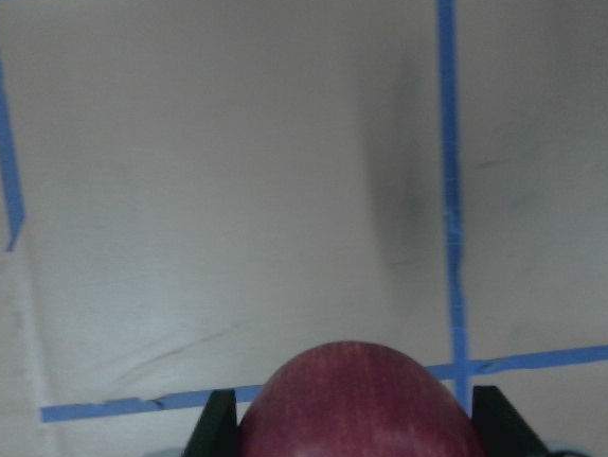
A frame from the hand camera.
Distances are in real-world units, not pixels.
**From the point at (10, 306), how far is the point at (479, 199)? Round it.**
My estimate is 11 inches.

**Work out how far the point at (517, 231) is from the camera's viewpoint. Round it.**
11 inches, roughly.

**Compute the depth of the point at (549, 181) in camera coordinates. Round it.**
11 inches, roughly.

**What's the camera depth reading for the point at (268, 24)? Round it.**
That's 10 inches.

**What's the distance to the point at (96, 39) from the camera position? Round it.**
About 10 inches from the camera.

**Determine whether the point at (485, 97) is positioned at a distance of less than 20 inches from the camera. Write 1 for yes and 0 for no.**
1

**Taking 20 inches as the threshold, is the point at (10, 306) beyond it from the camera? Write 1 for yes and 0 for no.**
0

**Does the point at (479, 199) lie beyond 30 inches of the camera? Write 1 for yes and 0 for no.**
0

